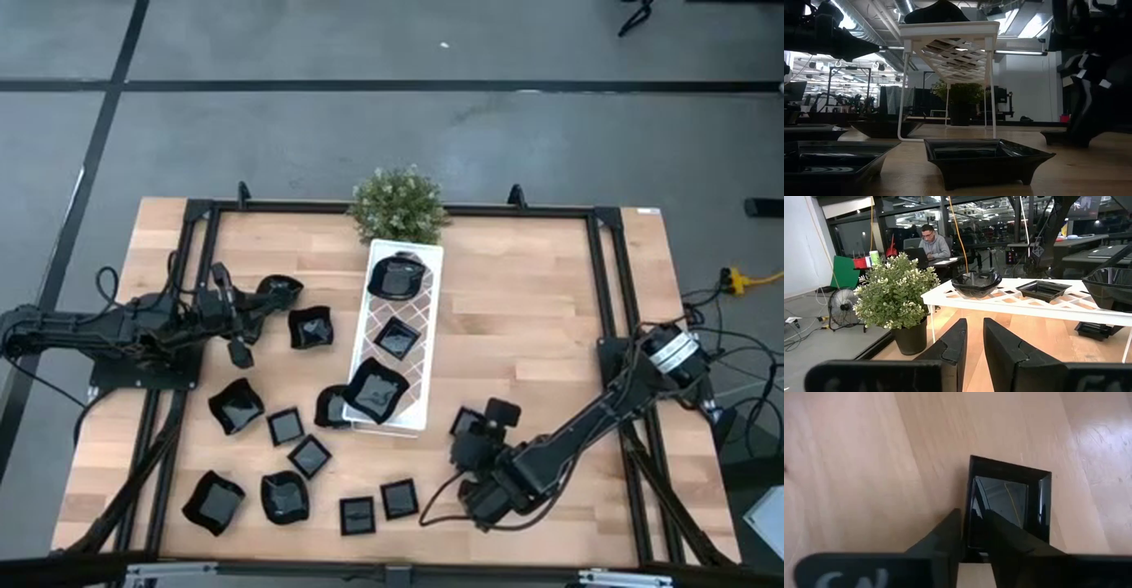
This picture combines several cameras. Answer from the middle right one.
[request] Depth of the floor fan at pixel (839, 307) from the viewer (meters)? Reply in plain English.
[reply] Roughly 2.57 metres.
[request] Could you tell me how far apart the floor fan at pixel (839, 307) and pixel (801, 307) really are (meters)? Reply in plain English.
[reply] Looks like 1.85 metres.
[request] In terms of distance to the camera, which is greater: pixel (942, 237) or pixel (810, 233)? Reply in plain English.
[reply] The more distant is pixel (810, 233).
[request] checking depth order, pixel (801, 307) or the seated person at pixel (931, 244) nearer the camera? Reply in plain English.
[reply] The seated person at pixel (931, 244), by the look of it.
[request] In the actual world, pixel (810, 233) is how far from the seated person at pixel (931, 244) (meters)? Reply in plain English.
[reply] Just about 3.18 metres.
[request] Estimate the distance from the camera to pixel (853, 344). Report lengths in meters. Reply in plain English.
[reply] It's 2.24 metres away.
[request] How far is pixel (1027, 372) from where the picture was taken (meters)? Reply in plain English.
[reply] Depth: 0.05 metres.
[request] At what distance from the camera does pixel (949, 276) appear (meters)? Reply in plain English.
[reply] 2.67 metres, roughly.
